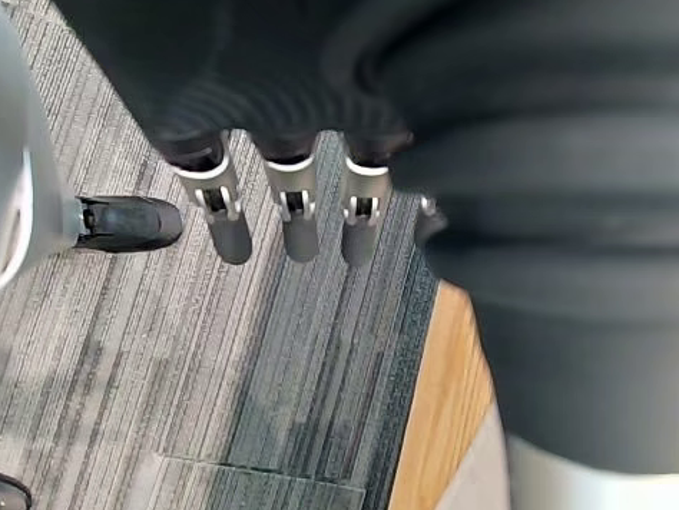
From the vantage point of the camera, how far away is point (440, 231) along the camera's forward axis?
0.225 feet

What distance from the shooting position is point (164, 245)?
0.535 meters

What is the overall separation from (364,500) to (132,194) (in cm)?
52.6

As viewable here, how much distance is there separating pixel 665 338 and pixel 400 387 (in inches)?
24.13

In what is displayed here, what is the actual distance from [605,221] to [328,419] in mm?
591

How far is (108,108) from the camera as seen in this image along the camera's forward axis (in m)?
0.540

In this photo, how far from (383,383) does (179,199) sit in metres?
0.378

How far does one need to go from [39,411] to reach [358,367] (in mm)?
399

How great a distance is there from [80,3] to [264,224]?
0.522 m

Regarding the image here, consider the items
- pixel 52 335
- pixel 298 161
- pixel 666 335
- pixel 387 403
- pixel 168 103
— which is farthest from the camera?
pixel 387 403

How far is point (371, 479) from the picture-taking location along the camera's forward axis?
60.8 centimetres

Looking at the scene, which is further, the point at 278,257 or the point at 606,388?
the point at 278,257

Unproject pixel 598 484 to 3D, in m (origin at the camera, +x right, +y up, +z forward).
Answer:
(0.034, -0.030, 0.056)

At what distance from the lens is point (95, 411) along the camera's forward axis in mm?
499

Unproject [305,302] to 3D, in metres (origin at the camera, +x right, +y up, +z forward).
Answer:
(-0.046, -0.067, 0.592)

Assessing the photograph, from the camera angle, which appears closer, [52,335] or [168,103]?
[168,103]

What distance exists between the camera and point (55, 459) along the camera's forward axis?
48.3cm

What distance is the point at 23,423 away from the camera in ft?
1.559

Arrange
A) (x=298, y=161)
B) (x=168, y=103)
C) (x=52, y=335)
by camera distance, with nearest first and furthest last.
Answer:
(x=168, y=103), (x=298, y=161), (x=52, y=335)

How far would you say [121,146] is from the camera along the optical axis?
54.1 centimetres

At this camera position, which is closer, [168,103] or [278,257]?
[168,103]

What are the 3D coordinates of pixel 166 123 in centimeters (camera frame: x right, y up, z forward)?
(-3.6, 2.7, 9.3)

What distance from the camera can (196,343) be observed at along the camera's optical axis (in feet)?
1.779
